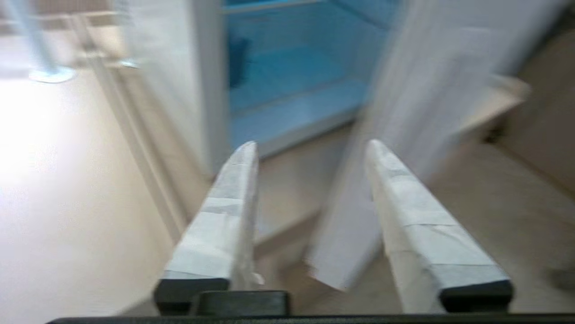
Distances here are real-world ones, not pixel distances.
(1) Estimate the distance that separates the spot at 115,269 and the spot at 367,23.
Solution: Straight line: 52.4 centimeters.
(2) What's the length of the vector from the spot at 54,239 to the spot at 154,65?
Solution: approx 28.3 centimeters
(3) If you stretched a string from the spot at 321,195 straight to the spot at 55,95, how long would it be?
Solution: About 53.0 centimeters, straight-line.
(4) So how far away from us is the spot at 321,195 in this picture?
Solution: The spot at 321,195 sits about 46.6 centimeters away.
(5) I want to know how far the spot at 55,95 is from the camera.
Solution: Looks like 54.7 centimeters.
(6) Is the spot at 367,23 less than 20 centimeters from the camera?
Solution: no
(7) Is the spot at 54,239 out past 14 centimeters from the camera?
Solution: yes
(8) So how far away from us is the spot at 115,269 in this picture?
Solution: 34.3 centimeters.
